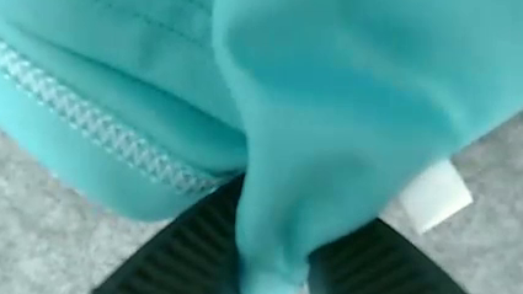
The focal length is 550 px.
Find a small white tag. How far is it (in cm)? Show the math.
Pixel: (435, 196)
Edges: (406, 213), (462, 177)
Apparent size = sqrt((462 - 406)^2 + (213 - 177)^2) = 67 px
Physical size: about 1.5 cm
Depth = focal length * physical size / apparent size = 550 * 1.5 / 67 = 12.3 cm
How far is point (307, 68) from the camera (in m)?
0.111
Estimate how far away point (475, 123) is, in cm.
11.4
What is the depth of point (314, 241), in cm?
10.9
